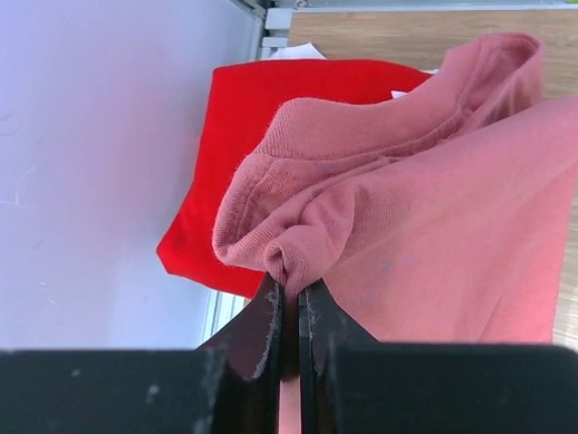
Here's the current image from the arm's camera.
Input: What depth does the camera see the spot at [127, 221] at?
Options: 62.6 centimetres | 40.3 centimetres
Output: 40.3 centimetres
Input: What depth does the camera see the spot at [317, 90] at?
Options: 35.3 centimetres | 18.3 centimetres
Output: 35.3 centimetres
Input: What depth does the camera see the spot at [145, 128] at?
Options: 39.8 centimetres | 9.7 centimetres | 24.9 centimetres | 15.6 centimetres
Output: 39.8 centimetres
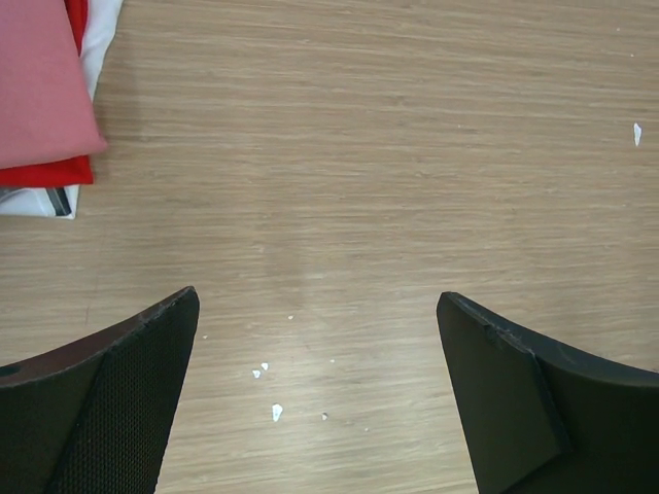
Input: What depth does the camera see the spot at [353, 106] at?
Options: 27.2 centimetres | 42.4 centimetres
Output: 42.4 centimetres
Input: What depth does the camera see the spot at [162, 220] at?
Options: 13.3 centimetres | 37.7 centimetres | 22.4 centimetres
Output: 37.7 centimetres
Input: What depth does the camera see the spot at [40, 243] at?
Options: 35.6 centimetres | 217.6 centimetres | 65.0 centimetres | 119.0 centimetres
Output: 35.6 centimetres
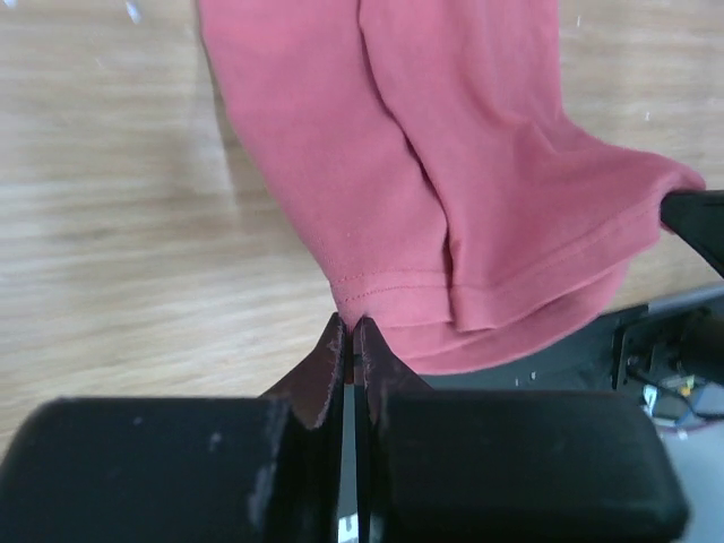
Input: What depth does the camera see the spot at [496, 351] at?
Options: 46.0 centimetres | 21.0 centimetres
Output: 21.0 centimetres
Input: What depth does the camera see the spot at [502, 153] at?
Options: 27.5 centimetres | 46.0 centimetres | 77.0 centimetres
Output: 27.5 centimetres
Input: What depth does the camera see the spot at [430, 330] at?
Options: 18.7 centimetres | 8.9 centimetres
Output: 18.7 centimetres
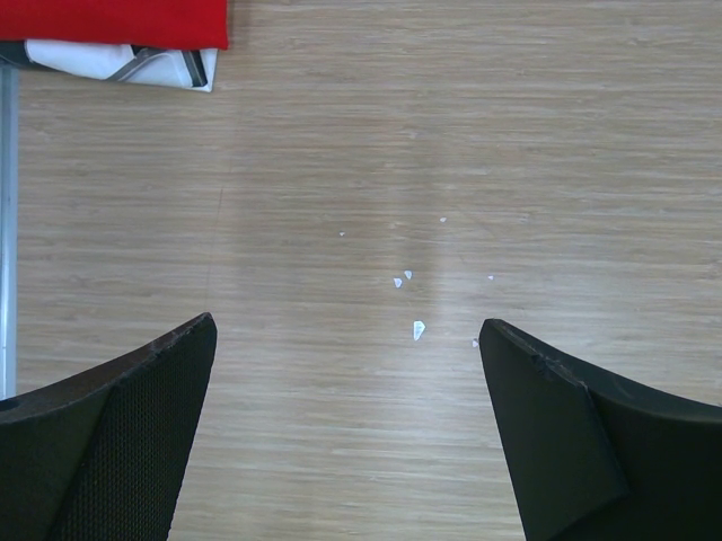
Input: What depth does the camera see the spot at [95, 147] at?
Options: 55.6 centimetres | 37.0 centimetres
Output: 37.0 centimetres
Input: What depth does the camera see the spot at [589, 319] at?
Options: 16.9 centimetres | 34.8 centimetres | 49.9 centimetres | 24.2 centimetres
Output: 34.8 centimetres
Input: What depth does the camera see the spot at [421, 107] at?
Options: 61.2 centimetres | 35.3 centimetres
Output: 35.3 centimetres
